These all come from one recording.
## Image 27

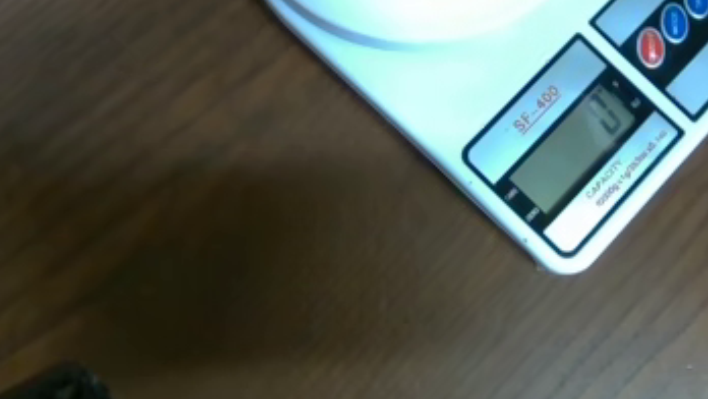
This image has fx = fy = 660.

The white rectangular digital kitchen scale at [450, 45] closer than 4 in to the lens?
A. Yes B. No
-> B. No
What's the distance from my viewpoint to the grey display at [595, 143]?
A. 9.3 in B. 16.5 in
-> A. 9.3 in
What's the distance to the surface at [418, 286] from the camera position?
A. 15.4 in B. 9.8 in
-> B. 9.8 in
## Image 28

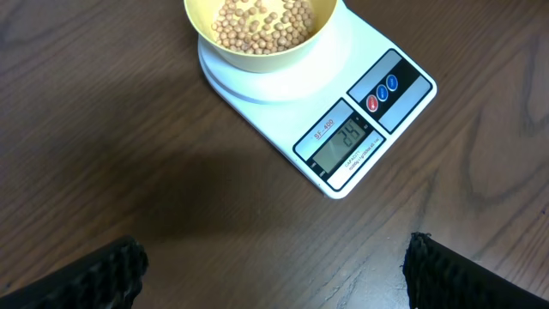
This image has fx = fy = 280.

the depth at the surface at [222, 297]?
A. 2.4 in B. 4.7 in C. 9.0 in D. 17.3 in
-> C. 9.0 in
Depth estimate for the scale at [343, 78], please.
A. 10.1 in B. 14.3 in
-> A. 10.1 in
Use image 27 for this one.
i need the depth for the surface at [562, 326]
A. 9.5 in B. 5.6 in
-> A. 9.5 in
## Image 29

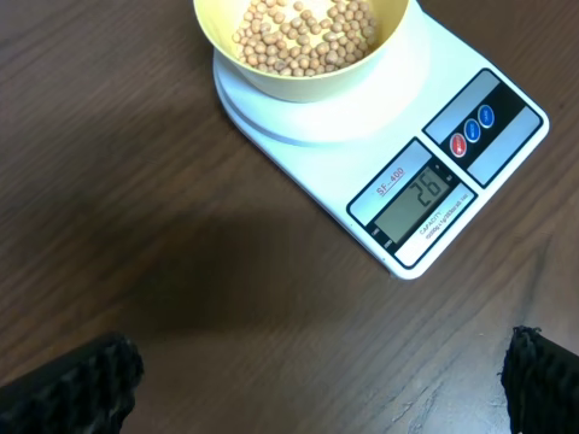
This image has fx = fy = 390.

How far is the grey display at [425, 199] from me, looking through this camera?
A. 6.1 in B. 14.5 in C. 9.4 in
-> C. 9.4 in
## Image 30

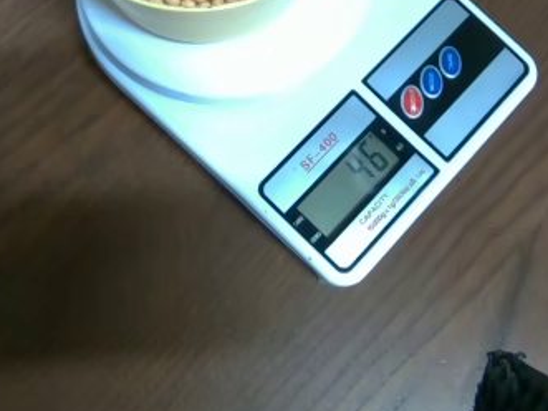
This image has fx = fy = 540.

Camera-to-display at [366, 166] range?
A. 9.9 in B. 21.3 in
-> A. 9.9 in
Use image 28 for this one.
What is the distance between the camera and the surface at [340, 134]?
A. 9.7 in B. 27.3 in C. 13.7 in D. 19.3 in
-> A. 9.7 in
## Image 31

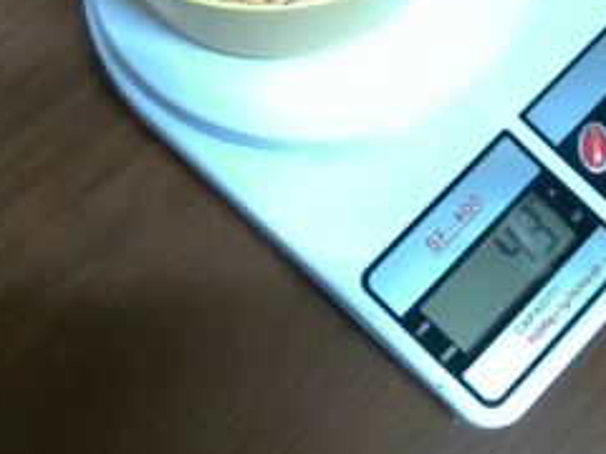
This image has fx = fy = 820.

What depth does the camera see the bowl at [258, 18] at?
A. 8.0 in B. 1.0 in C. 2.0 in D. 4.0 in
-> A. 8.0 in
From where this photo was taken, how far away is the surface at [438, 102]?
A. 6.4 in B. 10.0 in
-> B. 10.0 in
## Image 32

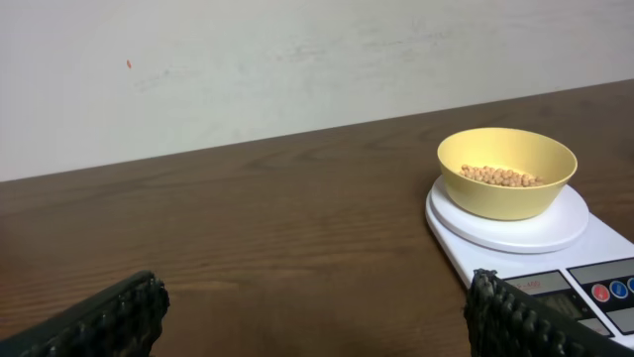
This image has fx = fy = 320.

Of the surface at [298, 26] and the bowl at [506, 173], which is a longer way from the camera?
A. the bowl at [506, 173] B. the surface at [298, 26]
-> B. the surface at [298, 26]
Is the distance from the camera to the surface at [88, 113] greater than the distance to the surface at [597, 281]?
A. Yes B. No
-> A. Yes
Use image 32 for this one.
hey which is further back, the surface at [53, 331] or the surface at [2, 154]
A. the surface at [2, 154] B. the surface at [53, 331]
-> A. the surface at [2, 154]
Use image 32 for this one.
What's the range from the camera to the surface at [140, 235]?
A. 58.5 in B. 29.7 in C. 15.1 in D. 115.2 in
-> C. 15.1 in
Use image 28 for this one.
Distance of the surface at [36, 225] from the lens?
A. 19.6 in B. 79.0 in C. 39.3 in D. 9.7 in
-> D. 9.7 in
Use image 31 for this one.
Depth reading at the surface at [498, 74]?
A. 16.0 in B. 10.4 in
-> B. 10.4 in
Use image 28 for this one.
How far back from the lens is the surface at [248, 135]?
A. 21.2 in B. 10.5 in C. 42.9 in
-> B. 10.5 in
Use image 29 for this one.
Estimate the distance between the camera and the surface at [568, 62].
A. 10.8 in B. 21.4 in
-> A. 10.8 in
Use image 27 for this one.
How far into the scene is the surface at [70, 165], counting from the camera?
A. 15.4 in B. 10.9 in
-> B. 10.9 in
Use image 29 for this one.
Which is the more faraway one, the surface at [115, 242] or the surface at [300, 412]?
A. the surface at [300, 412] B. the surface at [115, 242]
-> B. the surface at [115, 242]
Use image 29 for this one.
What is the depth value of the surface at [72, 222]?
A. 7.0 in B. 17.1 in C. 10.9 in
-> C. 10.9 in
